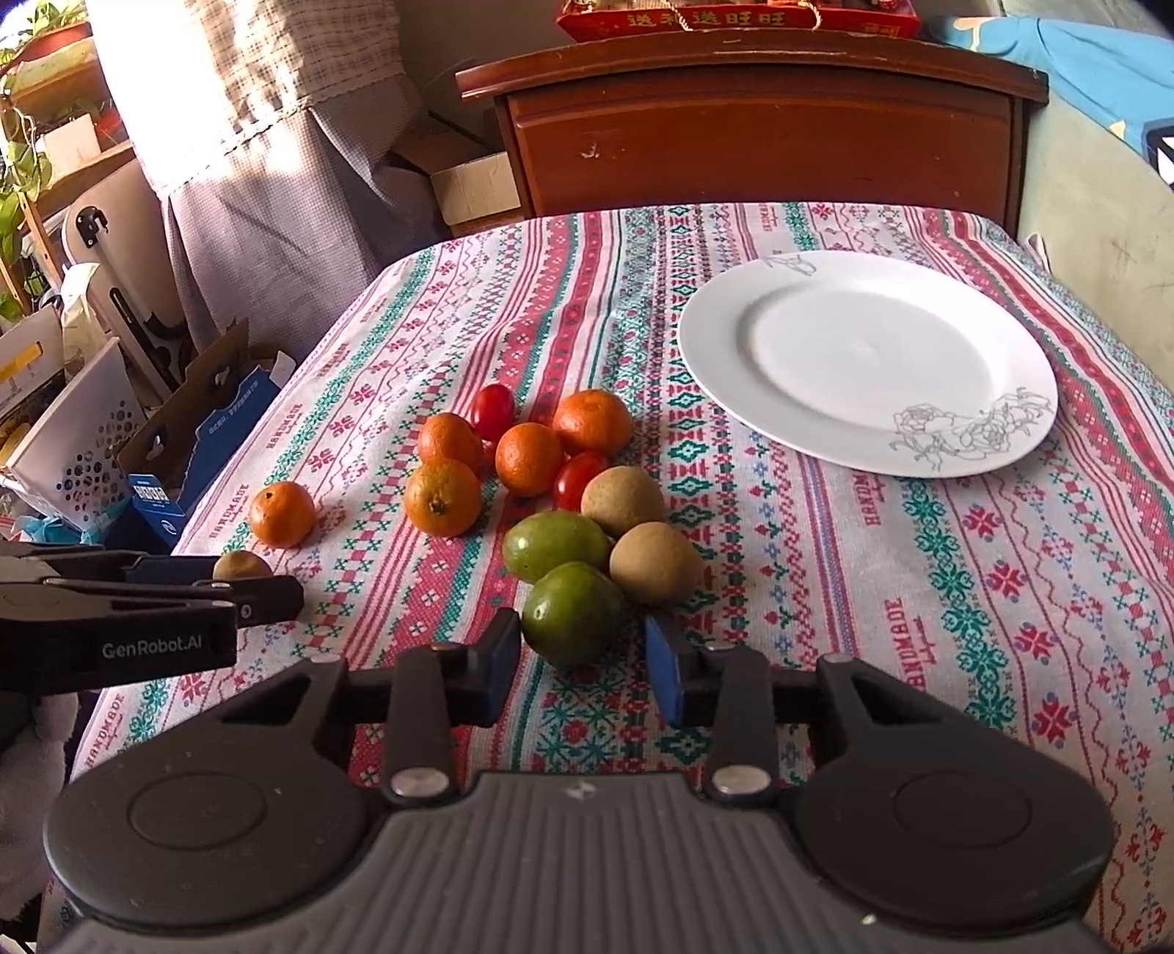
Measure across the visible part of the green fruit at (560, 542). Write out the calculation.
Real size ≈ 3.5 cm
Opposite edges: (503, 553), (606, 535)
Size in the image = √((606 - 503)² + (553 - 535)²) = 105 px
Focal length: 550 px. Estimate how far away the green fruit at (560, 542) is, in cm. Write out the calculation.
Distance from the camera = focal length × real size / size in the image = 550 × 3.5 / 105 = 18.3 cm
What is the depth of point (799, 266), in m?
0.302
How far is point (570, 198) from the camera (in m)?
0.423
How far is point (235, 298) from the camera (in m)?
0.542
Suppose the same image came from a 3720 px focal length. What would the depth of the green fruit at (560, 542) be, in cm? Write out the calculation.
Distance from the camera = focal length × real size / size in the image = 3720 × 3.5 / 105 = 124.0 cm
